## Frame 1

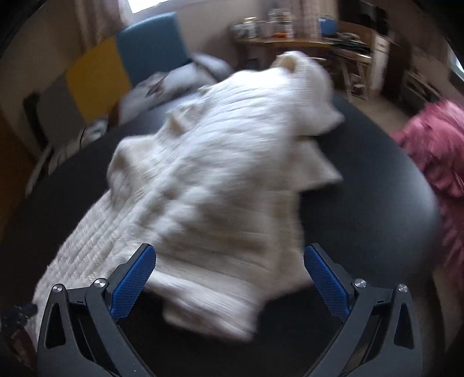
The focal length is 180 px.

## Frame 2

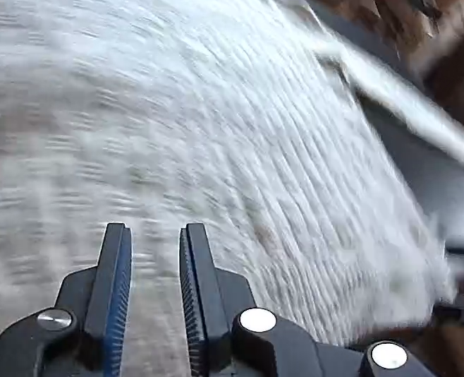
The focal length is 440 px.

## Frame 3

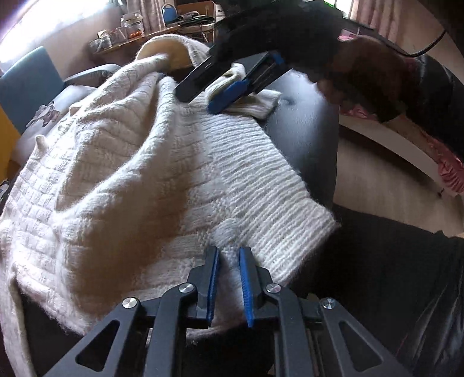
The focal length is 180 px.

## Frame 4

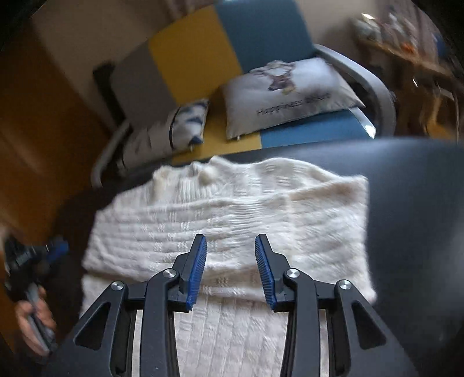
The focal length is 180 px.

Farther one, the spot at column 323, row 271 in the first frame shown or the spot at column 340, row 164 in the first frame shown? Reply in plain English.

Between the spot at column 323, row 271 in the first frame shown and the spot at column 340, row 164 in the first frame shown, the more distant from the lens is the spot at column 340, row 164 in the first frame shown.

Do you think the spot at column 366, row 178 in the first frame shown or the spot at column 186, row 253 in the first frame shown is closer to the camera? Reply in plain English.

Depth-wise, of the spot at column 366, row 178 in the first frame shown and the spot at column 186, row 253 in the first frame shown, the nearer is the spot at column 186, row 253 in the first frame shown.

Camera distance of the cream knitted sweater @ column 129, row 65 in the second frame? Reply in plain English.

The range from the camera to the cream knitted sweater @ column 129, row 65 in the second frame is 30.8 cm.

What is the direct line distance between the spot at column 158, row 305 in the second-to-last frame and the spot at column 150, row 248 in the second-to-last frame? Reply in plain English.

Between the spot at column 158, row 305 in the second-to-last frame and the spot at column 150, row 248 in the second-to-last frame, the distance is 7.1 cm.

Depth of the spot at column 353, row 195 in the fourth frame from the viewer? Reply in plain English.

The distance from the camera to the spot at column 353, row 195 in the fourth frame is 16.2 cm.

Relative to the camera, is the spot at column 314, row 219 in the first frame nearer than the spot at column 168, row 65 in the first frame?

yes

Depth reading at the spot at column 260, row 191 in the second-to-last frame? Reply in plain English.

The camera is separated from the spot at column 260, row 191 in the second-to-last frame by 15.2 cm.

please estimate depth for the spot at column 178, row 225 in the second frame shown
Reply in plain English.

As far as I can tell, the spot at column 178, row 225 in the second frame shown is 24.1 cm from the camera.

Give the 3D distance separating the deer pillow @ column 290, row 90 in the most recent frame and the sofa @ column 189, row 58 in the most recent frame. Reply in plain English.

The distance from the deer pillow @ column 290, row 90 in the most recent frame to the sofa @ column 189, row 58 in the most recent frame is 51.6 cm.

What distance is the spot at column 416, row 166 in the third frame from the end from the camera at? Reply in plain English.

Along the camera's viewing axis, the spot at column 416, row 166 in the third frame from the end is 52.9 cm out.

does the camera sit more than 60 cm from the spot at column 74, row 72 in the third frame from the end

no

